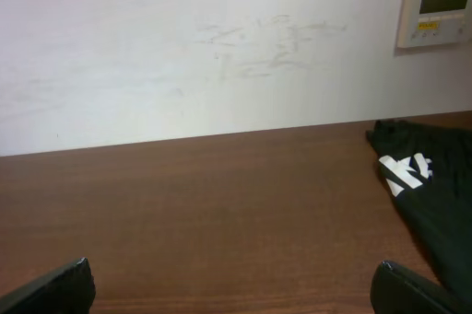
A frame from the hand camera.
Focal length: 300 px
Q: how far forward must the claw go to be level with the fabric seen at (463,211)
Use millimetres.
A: 227 millimetres
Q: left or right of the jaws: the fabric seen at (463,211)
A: Right
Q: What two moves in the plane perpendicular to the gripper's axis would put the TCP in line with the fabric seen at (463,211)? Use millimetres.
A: Right by 273 millimetres and down by 125 millimetres
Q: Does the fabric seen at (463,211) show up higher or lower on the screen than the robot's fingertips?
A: Higher
